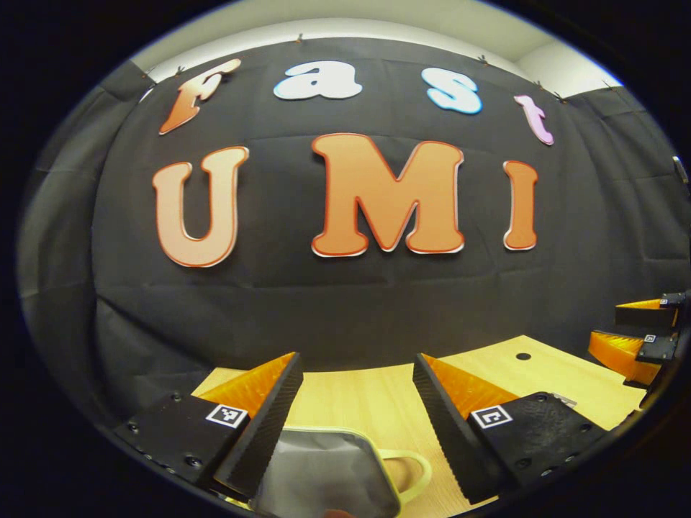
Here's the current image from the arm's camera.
Prompt: Estimate the camera's range to the point at column 465, row 333. Report lengths in inches.
Response: 23.8 in

Prompt: Estimate the camera's range to the point at column 308, row 114. Report lengths in inches.
Response: 17.6 in

Prompt: Estimate the camera's range to the point at column 451, row 103. Report lengths in inches.
Response: 18.1 in

Prompt: Estimate the camera's range to the point at column 193, row 348. Report lengths in inches.
Response: 21.8 in

Prompt: Estimate the camera's range to the point at column 504, row 191. Report lengths in inches.
Response: 20.9 in

Prompt: Estimate the camera's range to the point at column 315, row 129. Report lengths in inches.
Response: 18.0 in

Prompt: Please estimate how far the point at column 308, row 114 lies from the point at column 315, row 129. Report lengths in inches.
Response: 2.2 in

Prompt: What's the distance to the point at column 276, row 175 from the camera position? Report lengths in inches.
Response: 18.5 in

